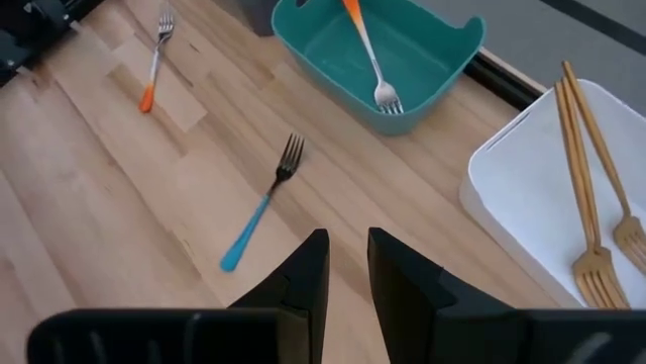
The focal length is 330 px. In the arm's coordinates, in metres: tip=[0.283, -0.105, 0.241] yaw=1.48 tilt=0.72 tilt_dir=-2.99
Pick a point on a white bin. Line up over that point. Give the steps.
White bin: at (504, 192)
Spot straight below the gripper: (378, 277)
Error right in the picture: about 0.134 m
Error up in the picture: about 0.083 m
Picture right, in the arm's axes = (cos(yaw), sin(yaw)) = (cos(1.48), sin(1.48)) = (0.091, 0.996)
Picture up, in the arm's axes = (-sin(yaw), cos(yaw)) = (-0.996, 0.091)
Move = error right * picture right + error up * picture up = 0.134 * (0.091, 0.996) + 0.083 * (-0.996, 0.091) = (-0.070, 0.141) m
New position = tip + move = (0.283, -0.105) + (-0.070, 0.141) = (0.213, 0.036) m
Length of the move = sqrt((-0.070)^2 + 0.141^2) = 0.157 m
Lined up before moving (within 0.02 m)? 0.157 >= 0.02, so no
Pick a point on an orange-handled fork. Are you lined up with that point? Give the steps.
Orange-handled fork: at (369, 50)
Spot straight below the gripper: (378, 277)
Error right in the picture: about 0.003 m
Error up in the picture: about 0.258 m
Picture right, in the arm's axes = (cos(yaw), sin(yaw)) = (cos(1.48), sin(1.48)) = (0.091, 0.996)
Picture up, in the arm's axes = (-sin(yaw), cos(yaw)) = (-0.996, 0.091)
Move = error right * picture right + error up * picture up = 0.003 * (0.091, 0.996) + 0.258 * (-0.996, 0.091) = (-0.257, 0.026) m
New position = tip + move = (0.283, -0.105) + (-0.257, 0.026) = (0.026, -0.079) m
Length of the move = sqrt((-0.257)^2 + 0.026^2) = 0.258 m
Lined up (within 0.02 m)? 0.258 >= 0.02, so no
